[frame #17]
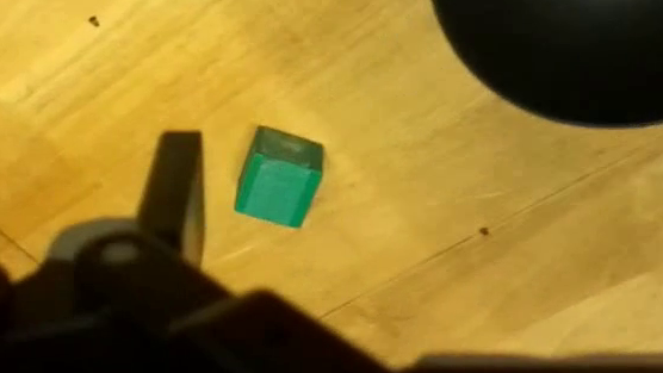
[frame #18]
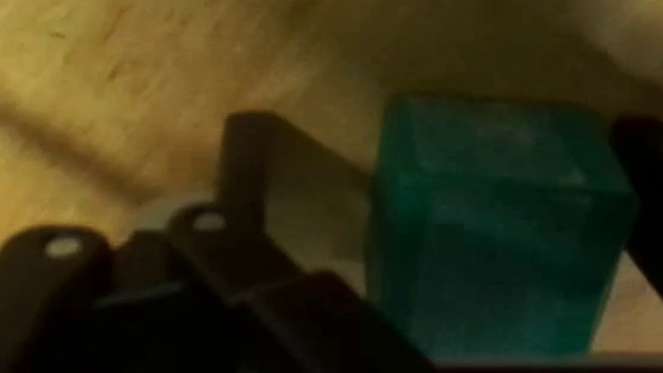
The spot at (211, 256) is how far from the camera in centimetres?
11.4 cm from the camera.
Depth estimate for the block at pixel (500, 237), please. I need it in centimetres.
Looks like 14.4 cm.
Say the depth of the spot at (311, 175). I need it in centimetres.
That's 16.7 cm.
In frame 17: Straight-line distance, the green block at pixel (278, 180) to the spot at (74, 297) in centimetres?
Around 34.2 cm, point to point.
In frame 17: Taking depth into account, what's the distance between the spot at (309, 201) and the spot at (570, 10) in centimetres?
approx 16.3 cm
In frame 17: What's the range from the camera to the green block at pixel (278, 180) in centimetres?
Somewhere near 45.3 cm.
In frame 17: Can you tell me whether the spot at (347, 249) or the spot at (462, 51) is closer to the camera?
The spot at (462, 51) is in front.
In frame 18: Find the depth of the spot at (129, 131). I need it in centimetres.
The depth is 16.0 cm.
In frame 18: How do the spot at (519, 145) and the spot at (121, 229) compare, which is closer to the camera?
Looks like the spot at (519, 145).
